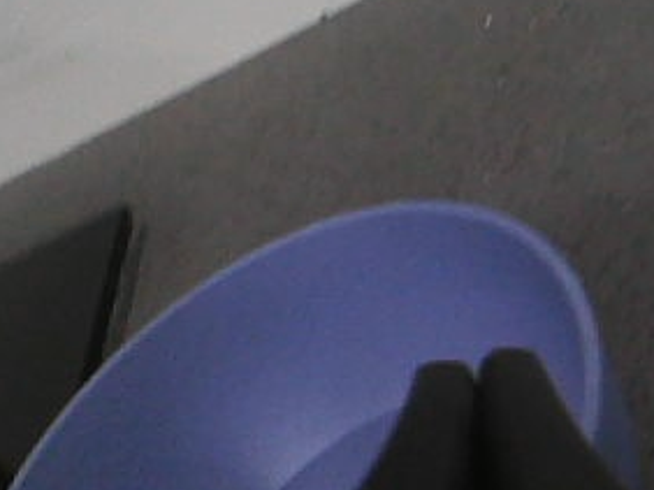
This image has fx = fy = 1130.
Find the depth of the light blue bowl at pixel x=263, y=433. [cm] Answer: About 31.7 centimetres.
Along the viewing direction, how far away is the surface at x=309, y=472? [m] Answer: About 0.314 metres.
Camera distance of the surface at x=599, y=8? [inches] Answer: About 17.9 inches.
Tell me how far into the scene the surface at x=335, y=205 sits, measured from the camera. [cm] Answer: About 45.5 centimetres.
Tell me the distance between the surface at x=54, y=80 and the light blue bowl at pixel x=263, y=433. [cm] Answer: About 35.5 centimetres.
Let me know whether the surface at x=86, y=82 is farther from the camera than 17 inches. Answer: Yes.
